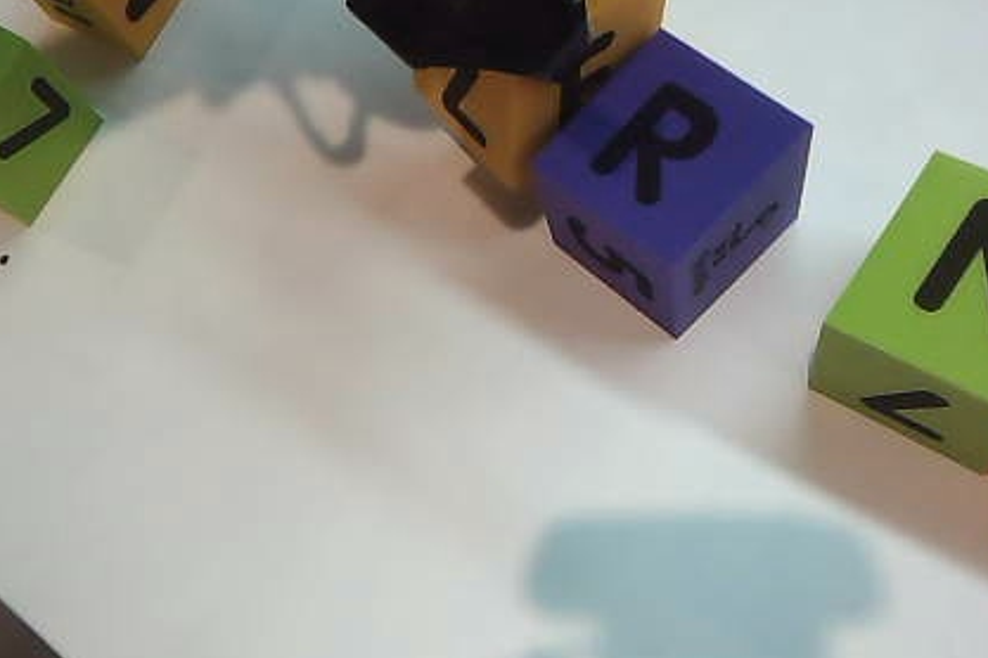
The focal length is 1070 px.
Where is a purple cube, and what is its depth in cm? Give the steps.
Position in the image: (674, 176)
Edge pixels: (589, 269), (758, 89)
Size in the image = √((758 - 589)² + (269 - 89)²) = 247 px
Physical size ≈ 6.6 cm
Distance = focal length · physical size / size in the image = 1070 · 6.6 / 247 = 28.6 cm
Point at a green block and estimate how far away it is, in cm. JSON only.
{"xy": [953, 339], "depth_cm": 24.7}
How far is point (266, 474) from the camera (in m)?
0.35
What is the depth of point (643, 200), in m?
0.28
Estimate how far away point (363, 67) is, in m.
0.38
